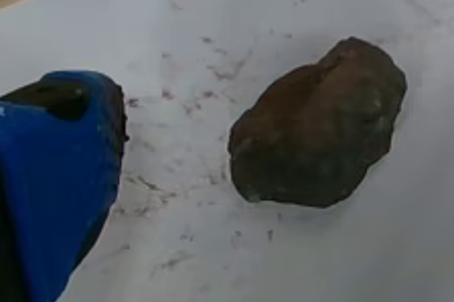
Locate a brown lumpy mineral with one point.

column 317, row 124

